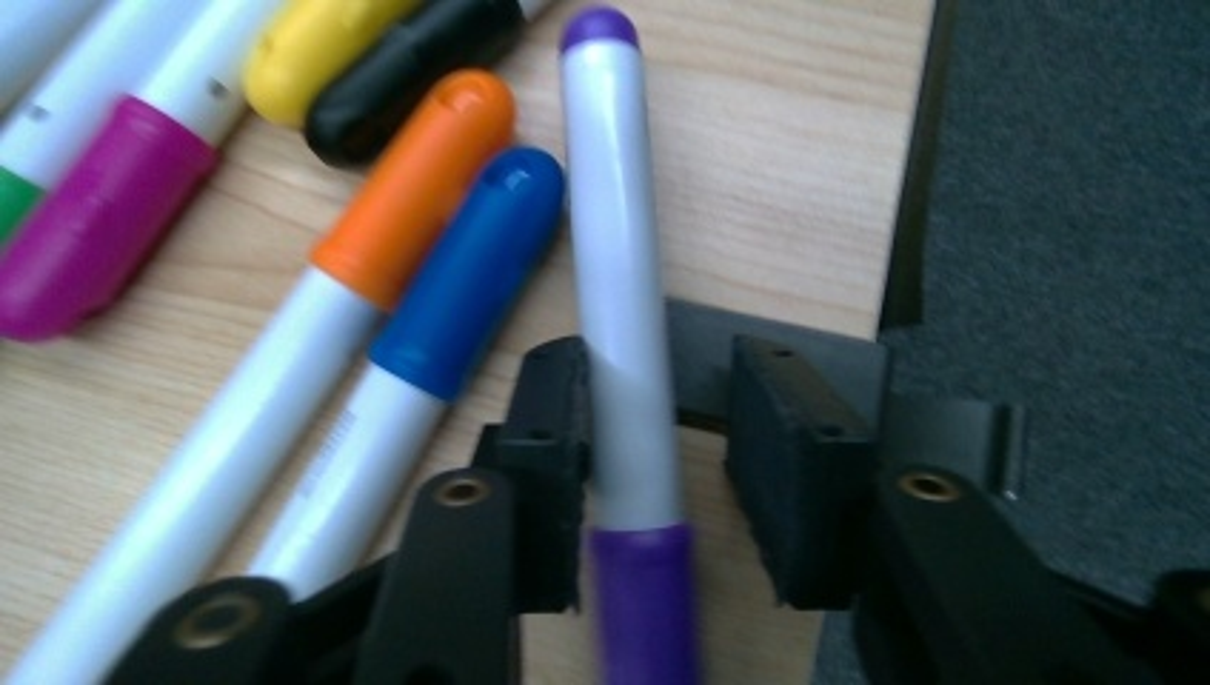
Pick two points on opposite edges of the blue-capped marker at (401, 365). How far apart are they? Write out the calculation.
Actual size ≈ 1.6 cm
Edges: (371, 347), (454, 397)
Apparent size = √((454 - 371)² + (397 - 347)²) = 97 px
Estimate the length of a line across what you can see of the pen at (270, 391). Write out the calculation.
Actual size ≈ 1.5 cm
Edges: (238, 368), (311, 420)
Apparent size = √((311 - 238)² + (420 - 368)²) = 90 px
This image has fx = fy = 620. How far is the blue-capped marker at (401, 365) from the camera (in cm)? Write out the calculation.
Distance = focal length · actual size / apparent size = 620 · 1.6 / 97 = 10.2 cm
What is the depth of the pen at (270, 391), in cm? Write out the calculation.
Distance = focal length · actual size / apparent size = 620 · 1.5 / 90 = 10.3 cm
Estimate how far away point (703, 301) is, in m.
0.118
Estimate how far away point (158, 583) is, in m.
0.100
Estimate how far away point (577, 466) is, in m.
0.071
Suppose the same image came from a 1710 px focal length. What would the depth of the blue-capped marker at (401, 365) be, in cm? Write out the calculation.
Distance = focal length · actual size / apparent size = 1710 · 1.6 / 97 = 28.2 cm
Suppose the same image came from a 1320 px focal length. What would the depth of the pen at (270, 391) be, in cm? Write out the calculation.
Distance = focal length · actual size / apparent size = 1320 · 1.5 / 90 = 22.0 cm
